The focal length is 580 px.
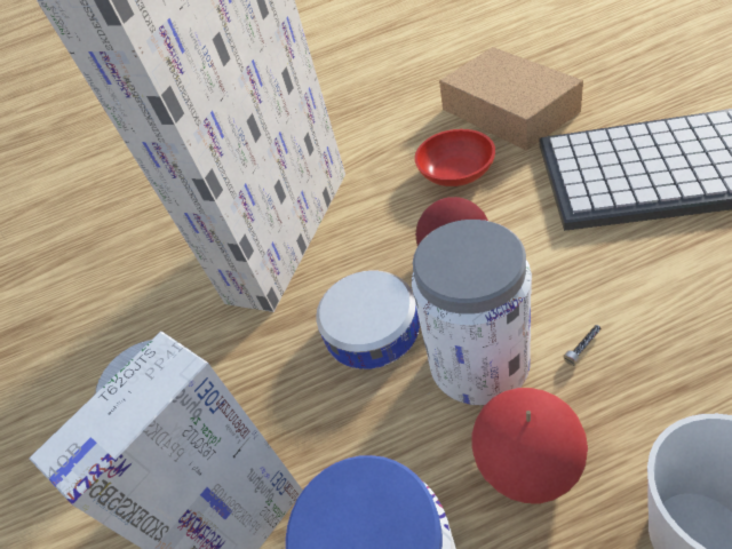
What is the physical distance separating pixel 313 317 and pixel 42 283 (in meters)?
0.33

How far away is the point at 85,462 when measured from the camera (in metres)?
0.27

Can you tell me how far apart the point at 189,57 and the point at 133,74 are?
4.5 centimetres

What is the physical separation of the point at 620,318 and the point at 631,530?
165 millimetres

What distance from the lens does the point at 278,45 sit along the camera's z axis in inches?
19.62

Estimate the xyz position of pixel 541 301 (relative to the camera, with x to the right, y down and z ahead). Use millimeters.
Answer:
(149, 23, 494)

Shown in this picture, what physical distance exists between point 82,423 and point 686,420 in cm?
32.0

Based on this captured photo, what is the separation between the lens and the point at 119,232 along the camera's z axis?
0.68 m

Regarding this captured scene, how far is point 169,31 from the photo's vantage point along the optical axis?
377 mm

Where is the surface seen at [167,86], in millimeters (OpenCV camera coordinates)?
(-130, -123, 381)

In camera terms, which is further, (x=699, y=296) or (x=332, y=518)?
(x=699, y=296)

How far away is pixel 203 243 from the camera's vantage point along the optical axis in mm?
494

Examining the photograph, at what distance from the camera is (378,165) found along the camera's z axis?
26.01 inches

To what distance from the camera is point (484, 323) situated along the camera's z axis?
0.36 metres

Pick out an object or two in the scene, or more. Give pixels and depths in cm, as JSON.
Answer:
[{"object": "bolt", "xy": [581, 347], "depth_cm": 44.8}, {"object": "bowl", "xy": [455, 157], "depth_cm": 63.5}, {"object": "box", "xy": [511, 96], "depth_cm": 62.6}]

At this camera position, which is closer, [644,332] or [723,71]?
[644,332]

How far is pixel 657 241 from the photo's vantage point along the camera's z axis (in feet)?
1.67

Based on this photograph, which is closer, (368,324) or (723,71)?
(368,324)
